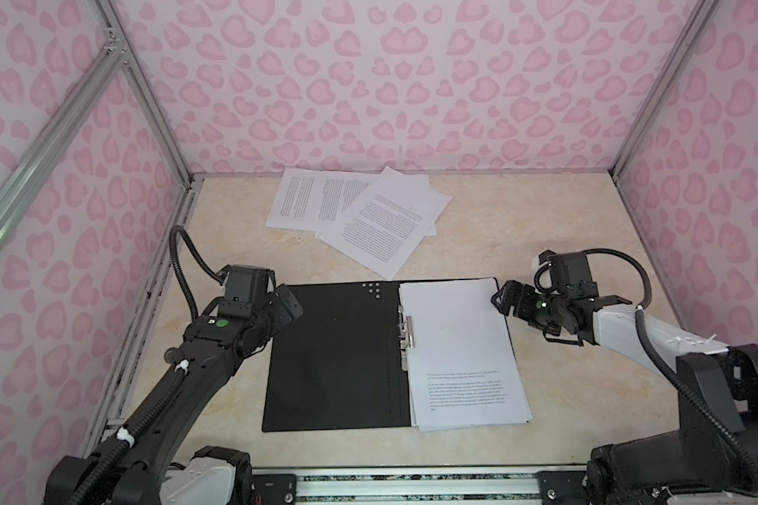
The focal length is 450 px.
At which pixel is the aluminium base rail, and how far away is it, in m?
(484, 498), 0.757 m
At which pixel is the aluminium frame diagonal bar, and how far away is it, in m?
(111, 56), 0.906 m
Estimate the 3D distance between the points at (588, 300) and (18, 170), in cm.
89.4
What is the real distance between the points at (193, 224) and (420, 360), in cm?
65.6
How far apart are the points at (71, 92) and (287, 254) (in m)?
0.533
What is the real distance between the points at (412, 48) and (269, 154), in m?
0.476
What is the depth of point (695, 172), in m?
0.982
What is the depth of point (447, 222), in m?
1.132
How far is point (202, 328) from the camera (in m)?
0.603
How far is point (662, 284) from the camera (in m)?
1.057
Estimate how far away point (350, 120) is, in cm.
113.8
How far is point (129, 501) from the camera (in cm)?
39.4
